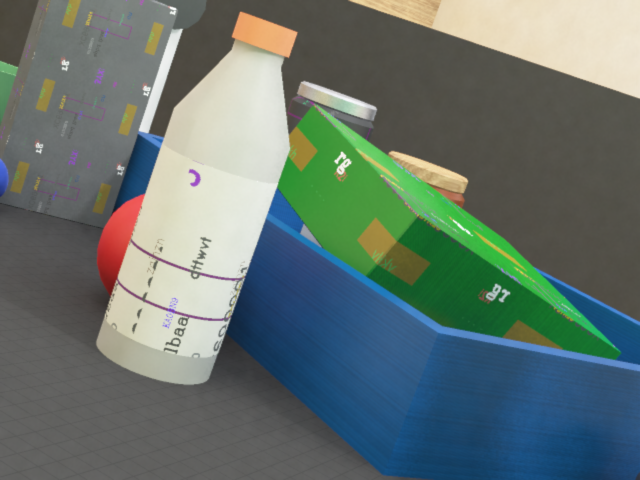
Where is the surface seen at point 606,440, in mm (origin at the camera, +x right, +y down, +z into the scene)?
(159, 111, 603)

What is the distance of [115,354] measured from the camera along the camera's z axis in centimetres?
54.4

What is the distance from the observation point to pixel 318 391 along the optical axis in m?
0.577

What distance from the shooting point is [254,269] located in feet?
2.136

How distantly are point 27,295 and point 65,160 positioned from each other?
0.211 metres

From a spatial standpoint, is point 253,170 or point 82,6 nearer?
point 253,170

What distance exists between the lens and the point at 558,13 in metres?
4.438

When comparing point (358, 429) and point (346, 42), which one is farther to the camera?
point (346, 42)

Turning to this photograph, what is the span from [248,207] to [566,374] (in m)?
0.188

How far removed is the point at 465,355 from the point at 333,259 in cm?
10.7

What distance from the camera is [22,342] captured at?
526 millimetres

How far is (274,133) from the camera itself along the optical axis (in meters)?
0.533

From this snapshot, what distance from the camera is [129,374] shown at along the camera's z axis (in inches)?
21.07

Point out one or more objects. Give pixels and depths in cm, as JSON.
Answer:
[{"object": "bottle", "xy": [202, 213], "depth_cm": 52.7}]

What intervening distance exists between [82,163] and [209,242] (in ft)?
0.971

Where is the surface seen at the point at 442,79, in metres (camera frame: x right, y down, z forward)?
(0.159, -0.208, 1.410)

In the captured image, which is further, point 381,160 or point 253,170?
point 381,160

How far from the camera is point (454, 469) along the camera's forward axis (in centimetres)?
54.8
